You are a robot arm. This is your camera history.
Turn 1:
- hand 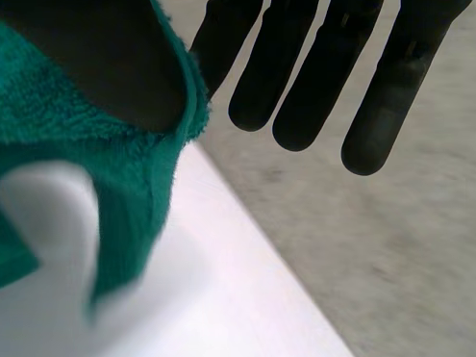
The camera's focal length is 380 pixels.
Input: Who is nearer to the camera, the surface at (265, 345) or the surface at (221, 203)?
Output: the surface at (265, 345)
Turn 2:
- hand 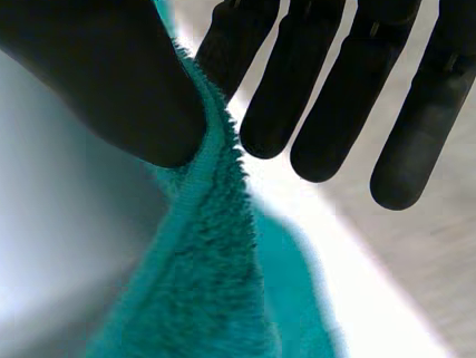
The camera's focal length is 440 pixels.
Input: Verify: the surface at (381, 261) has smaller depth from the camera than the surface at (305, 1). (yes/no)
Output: no
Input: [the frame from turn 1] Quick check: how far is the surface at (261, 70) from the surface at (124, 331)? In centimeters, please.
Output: 24.8 cm
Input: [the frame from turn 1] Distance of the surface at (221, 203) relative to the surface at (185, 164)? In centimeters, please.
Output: 7.7 cm
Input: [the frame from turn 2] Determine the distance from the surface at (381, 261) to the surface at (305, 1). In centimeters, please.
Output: 57.5 cm
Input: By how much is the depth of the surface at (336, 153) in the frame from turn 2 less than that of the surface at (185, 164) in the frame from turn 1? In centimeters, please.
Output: 41.2 cm
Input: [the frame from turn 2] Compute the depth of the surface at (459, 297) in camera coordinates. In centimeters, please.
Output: 59.6 cm
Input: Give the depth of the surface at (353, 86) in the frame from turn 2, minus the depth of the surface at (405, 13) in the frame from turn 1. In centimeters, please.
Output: 2.3 cm
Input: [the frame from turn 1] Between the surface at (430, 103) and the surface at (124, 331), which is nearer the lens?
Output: the surface at (124, 331)
